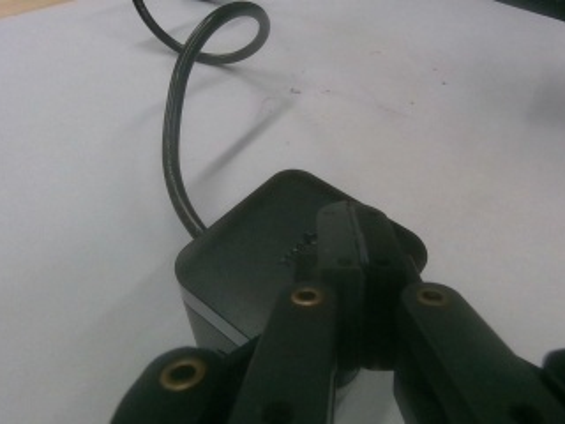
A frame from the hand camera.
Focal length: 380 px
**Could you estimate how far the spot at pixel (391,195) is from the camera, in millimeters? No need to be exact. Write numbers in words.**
Two hundred fourteen millimetres.

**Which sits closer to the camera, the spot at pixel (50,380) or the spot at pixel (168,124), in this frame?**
The spot at pixel (50,380).

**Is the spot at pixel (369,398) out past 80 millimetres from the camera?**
Yes.

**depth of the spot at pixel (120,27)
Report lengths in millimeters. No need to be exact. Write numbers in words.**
Three hundred sixteen millimetres.

